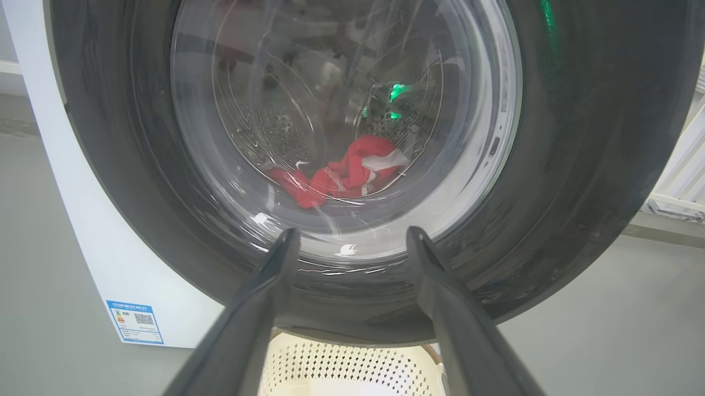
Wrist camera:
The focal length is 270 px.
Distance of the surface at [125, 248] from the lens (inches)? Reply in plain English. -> Seen from the camera, the surface at [125, 248] lies at a depth of 13.3 inches.
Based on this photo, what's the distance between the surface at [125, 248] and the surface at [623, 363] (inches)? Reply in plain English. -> The Euclidean distance from the surface at [125, 248] to the surface at [623, 363] measures 41.4 inches.
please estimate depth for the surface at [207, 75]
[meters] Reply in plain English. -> The surface at [207, 75] lies at roughly 0.274 meters from the camera.
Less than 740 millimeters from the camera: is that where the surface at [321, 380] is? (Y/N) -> Y.
